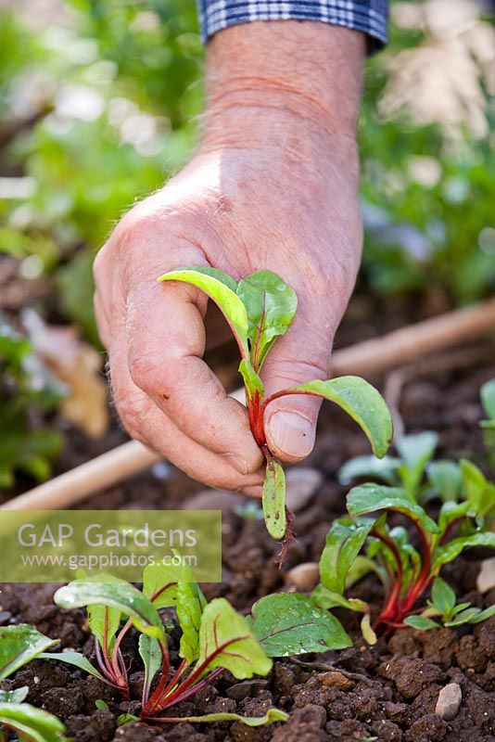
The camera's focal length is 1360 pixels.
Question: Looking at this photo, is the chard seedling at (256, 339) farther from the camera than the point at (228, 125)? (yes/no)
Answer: No.

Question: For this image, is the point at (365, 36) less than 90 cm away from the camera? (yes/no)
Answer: Yes.

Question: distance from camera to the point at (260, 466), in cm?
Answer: About 57.2 cm.

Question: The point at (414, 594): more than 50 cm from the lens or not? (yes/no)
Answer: Yes.

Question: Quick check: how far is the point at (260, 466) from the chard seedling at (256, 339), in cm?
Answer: About 5.4 cm.

